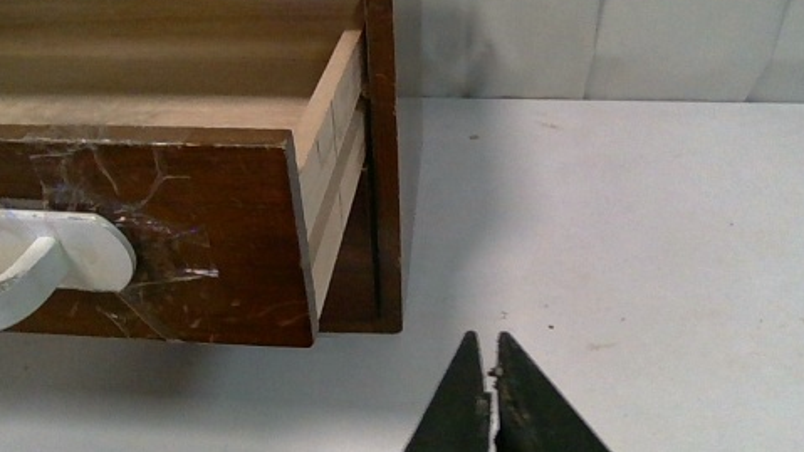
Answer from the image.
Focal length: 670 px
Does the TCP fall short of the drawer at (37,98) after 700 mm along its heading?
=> no
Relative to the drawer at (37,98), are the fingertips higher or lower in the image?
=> lower
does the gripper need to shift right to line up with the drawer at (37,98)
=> no
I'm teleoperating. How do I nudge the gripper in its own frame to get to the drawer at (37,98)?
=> 227 mm left; 72 mm down; 282 mm forward
